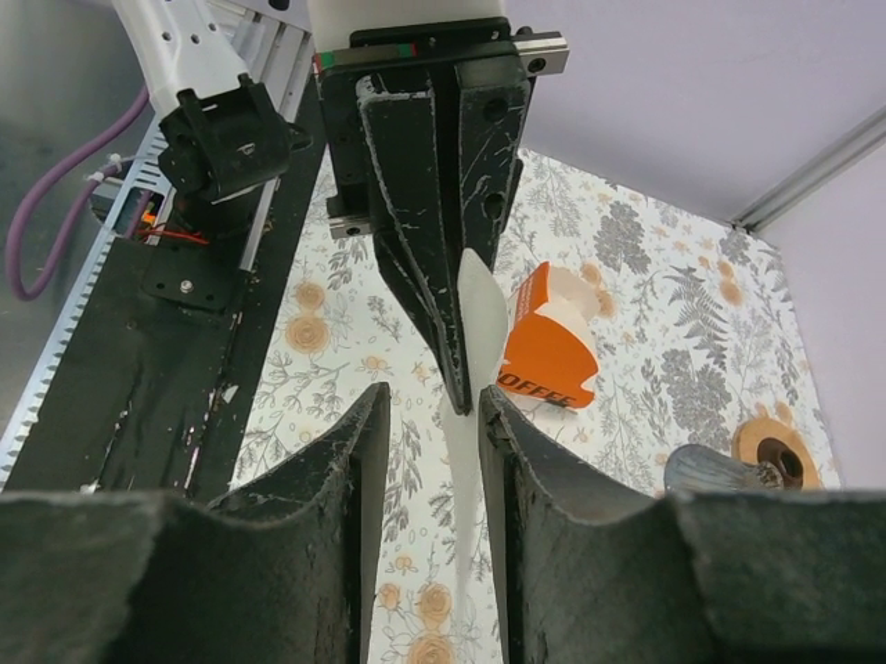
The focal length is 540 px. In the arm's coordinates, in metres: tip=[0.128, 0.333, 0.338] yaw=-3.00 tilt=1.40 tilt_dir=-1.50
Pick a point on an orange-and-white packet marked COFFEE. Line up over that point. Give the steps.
Orange-and-white packet marked COFFEE: at (548, 365)
Going straight down, the gripper lands at: (274, 549)
Error right in the picture ≈ 0.210 m
Error up in the picture ≈ 0.155 m
Picture right, in the arm's axes = (cos(yaw), sin(yaw)) = (cos(-3.00), sin(-3.00)) = (-0.990, -0.141)
Picture up, in the arm's axes = (-sin(yaw), cos(yaw)) = (0.141, -0.990)
Move = error right × picture right + error up × picture up = 0.210 × (-0.990, -0.141) + 0.155 × (0.141, -0.990) = (-0.186, -0.183) m
New position = tip + move = (0.128, 0.333) + (-0.186, -0.183) = (-0.058, 0.150) m
Length of the move = √((-0.186)² + (-0.183)²) = 0.261 m
Lined up already (within 0.02 m)? 0.261 ≥ 0.02, so no
